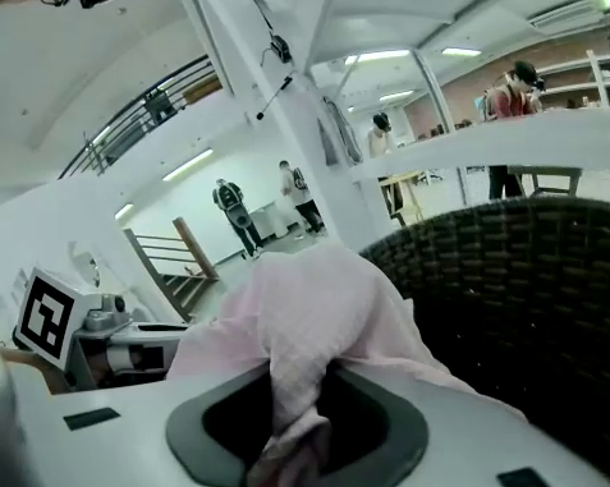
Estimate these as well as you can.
| the point at (372, 226) depth | 0.74 metres |
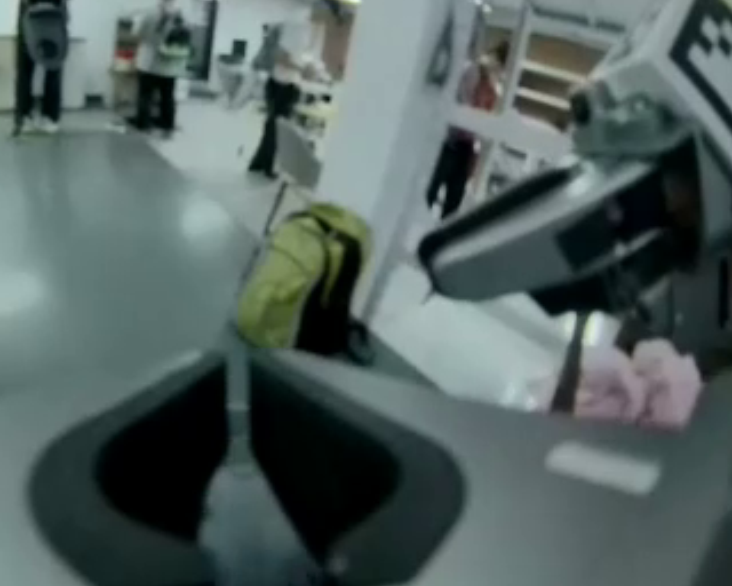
| the point at (284, 262) depth | 0.87 metres |
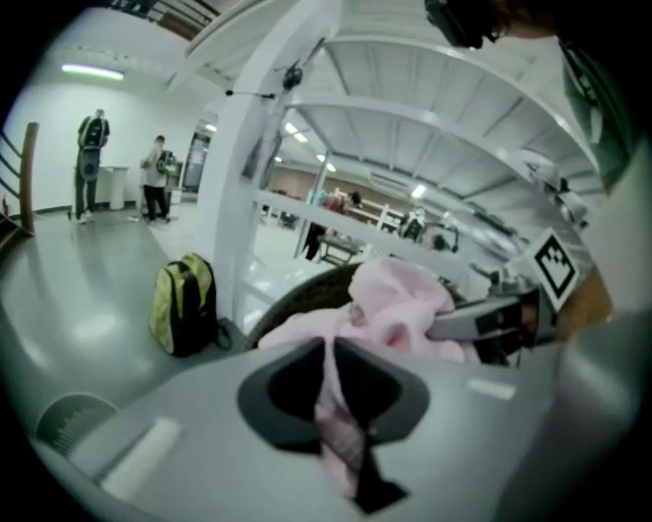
| the white column at pixel (240, 184) depth | 0.55 metres |
